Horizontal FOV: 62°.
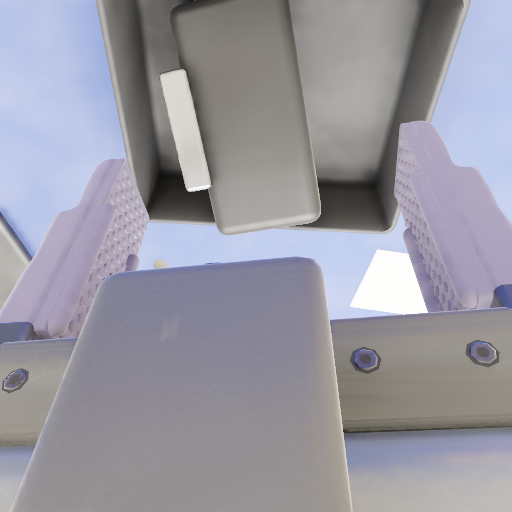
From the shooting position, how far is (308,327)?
48 millimetres

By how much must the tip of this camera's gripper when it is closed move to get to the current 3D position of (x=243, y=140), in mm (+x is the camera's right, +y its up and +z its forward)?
(-8, 20, 28)

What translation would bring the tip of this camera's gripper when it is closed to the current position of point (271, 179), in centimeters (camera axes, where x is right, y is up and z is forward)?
(0.4, 0.4, 3.2)

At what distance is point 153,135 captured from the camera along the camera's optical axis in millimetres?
226

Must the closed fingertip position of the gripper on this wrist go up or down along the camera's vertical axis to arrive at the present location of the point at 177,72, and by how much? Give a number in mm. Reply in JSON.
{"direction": "up", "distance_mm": 45}

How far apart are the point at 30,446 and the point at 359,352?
0.181ft

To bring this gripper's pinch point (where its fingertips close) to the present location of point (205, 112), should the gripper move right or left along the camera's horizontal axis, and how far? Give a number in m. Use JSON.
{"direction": "left", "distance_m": 0.024}

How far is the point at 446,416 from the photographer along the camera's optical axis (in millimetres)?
60

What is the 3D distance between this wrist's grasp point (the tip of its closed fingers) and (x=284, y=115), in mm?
38

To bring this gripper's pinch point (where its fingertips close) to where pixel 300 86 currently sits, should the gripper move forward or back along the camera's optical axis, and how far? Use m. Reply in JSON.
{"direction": "forward", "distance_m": 0.021}

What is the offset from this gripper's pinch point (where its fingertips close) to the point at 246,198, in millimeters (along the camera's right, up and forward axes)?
(-7, -4, 36)

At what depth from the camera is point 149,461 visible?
0.130 feet

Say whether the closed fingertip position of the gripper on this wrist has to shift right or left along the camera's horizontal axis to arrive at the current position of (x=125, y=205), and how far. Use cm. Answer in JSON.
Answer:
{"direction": "left", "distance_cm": 4.8}

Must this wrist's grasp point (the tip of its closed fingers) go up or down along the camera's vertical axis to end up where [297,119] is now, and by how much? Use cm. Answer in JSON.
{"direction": "up", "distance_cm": 2.8}

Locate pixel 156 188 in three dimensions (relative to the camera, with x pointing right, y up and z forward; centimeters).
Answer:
(-5.5, 3.7, 23.4)

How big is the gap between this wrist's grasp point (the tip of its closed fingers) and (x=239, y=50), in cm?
5.7

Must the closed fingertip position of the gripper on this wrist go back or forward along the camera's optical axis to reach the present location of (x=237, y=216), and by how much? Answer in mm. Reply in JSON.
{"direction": "forward", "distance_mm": 39}

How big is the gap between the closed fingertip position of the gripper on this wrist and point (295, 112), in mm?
40

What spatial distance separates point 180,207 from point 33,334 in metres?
0.13

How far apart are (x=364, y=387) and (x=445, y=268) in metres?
0.04
